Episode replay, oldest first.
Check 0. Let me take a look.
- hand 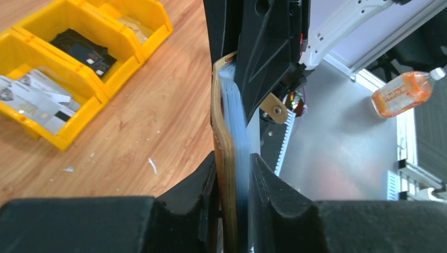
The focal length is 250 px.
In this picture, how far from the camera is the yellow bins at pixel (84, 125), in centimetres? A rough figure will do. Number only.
45
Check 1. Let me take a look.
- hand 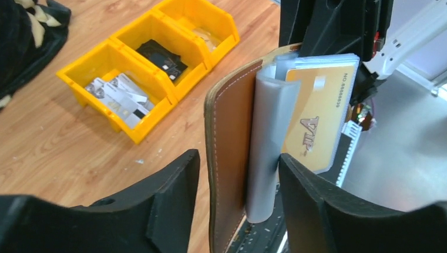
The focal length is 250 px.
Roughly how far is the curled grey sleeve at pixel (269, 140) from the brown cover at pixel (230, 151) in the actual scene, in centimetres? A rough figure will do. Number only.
2
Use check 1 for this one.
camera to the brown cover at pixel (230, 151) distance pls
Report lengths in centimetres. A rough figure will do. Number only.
13
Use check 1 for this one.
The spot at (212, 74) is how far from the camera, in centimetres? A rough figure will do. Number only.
61
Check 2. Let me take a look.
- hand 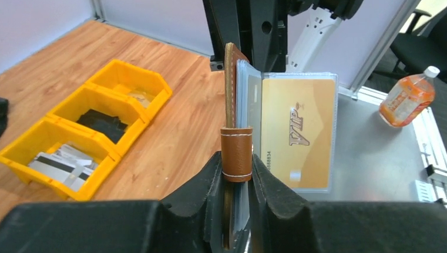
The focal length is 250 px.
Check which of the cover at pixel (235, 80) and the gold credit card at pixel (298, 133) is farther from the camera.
gold credit card
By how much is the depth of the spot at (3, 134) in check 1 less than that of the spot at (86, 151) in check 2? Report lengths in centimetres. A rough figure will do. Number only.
12
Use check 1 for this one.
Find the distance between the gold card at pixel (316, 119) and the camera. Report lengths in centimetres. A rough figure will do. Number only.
17
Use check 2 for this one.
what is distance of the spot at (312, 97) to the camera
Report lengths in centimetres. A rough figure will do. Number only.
18
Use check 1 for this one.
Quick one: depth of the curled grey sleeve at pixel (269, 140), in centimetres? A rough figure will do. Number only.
13
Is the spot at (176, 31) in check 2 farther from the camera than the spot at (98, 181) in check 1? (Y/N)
Y
